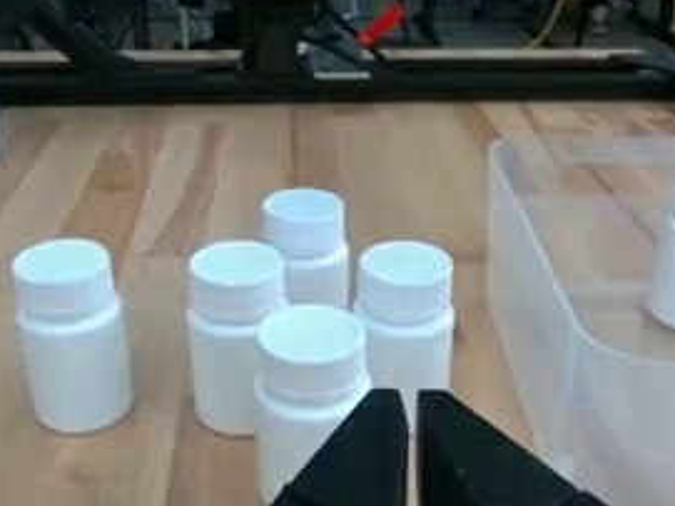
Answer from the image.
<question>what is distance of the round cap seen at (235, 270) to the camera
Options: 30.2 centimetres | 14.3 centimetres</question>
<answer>30.2 centimetres</answer>
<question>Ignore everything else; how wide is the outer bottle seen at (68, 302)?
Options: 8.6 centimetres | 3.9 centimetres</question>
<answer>3.9 centimetres</answer>
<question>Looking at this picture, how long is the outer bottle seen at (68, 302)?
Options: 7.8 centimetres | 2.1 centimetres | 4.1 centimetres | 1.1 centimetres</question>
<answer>7.8 centimetres</answer>
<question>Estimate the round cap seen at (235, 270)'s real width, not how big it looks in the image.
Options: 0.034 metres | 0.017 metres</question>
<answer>0.034 metres</answer>
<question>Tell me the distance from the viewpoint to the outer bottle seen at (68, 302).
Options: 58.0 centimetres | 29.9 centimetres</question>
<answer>29.9 centimetres</answer>
